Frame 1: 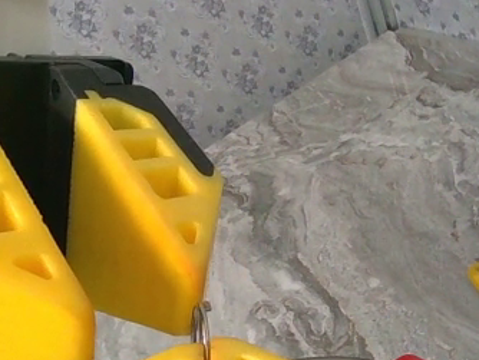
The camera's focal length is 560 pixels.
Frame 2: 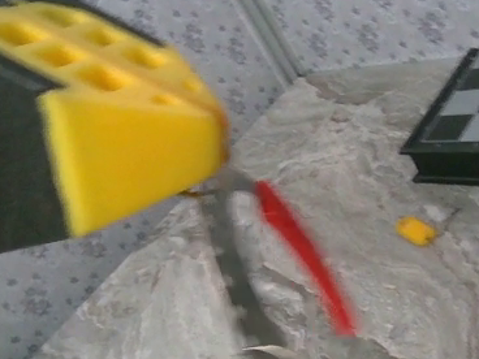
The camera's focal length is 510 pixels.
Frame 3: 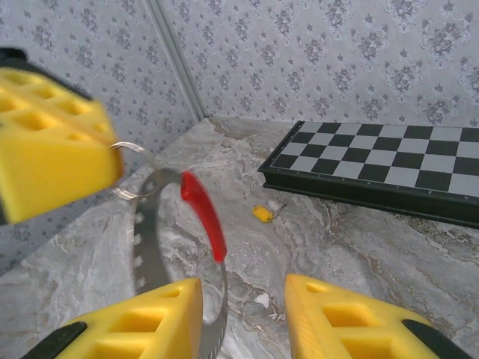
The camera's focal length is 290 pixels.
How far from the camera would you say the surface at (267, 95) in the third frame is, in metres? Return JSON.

{"answer_m": 0.765}

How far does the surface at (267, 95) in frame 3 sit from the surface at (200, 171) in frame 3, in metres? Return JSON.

{"answer_m": 0.272}

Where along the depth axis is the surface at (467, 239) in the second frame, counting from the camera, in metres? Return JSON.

{"answer_m": 0.426}

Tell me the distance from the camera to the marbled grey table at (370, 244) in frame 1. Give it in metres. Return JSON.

{"answer_m": 0.532}

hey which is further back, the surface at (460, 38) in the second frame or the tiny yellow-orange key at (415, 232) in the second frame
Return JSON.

{"answer": "surface at (460, 38) in the second frame"}

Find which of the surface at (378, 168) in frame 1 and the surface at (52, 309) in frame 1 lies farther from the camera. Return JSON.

{"answer": "surface at (378, 168) in frame 1"}

